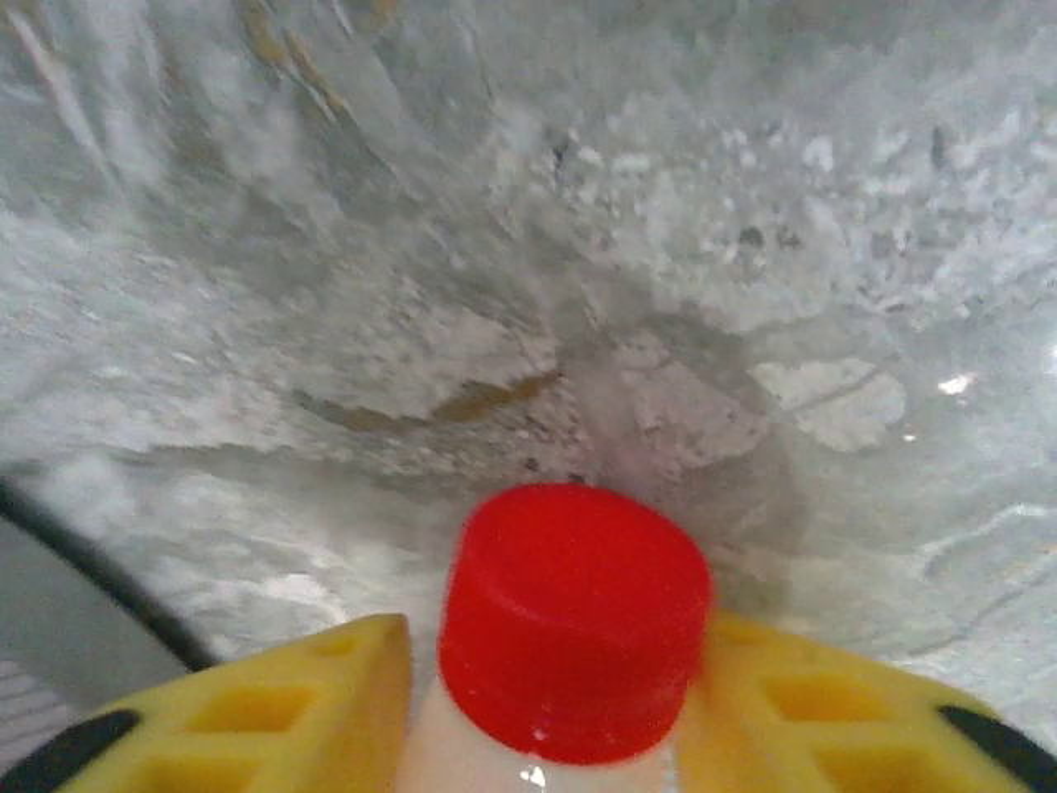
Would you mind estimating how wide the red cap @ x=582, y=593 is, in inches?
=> about 1.2 in
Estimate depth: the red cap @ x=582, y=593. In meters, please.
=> about 0.073 m
